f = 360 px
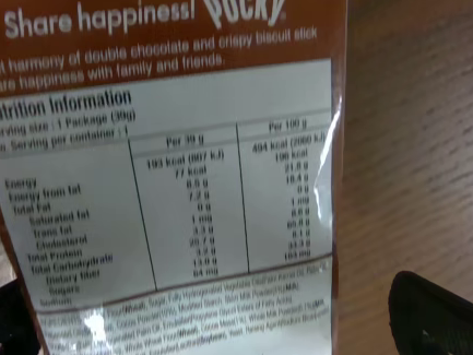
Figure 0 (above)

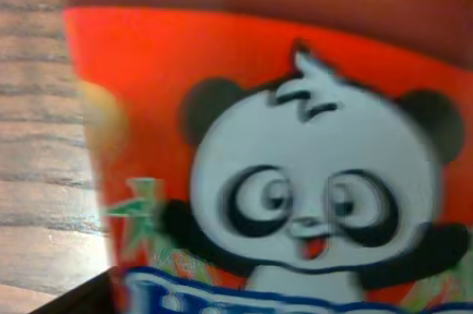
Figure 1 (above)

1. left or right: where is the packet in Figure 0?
left
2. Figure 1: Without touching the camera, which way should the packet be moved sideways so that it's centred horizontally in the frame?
left
